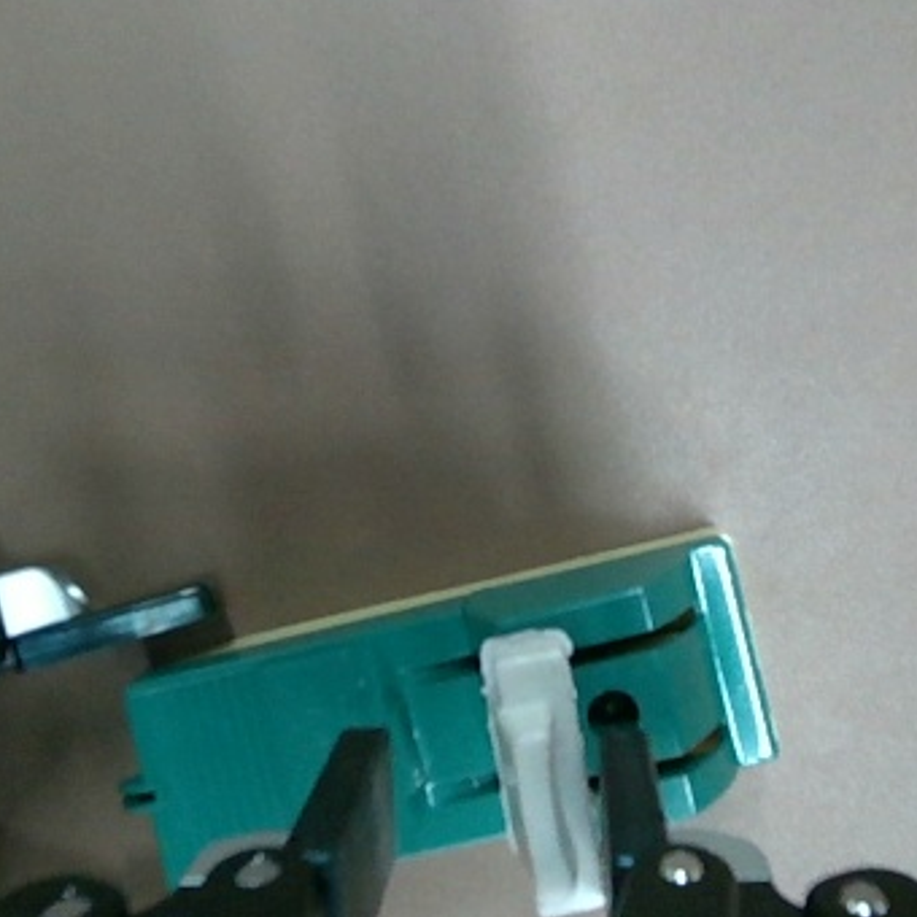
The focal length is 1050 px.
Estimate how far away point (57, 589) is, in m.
0.20
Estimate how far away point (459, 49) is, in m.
0.22
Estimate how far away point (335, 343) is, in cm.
22.4
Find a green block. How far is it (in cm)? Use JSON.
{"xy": [235, 726], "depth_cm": 19.5}
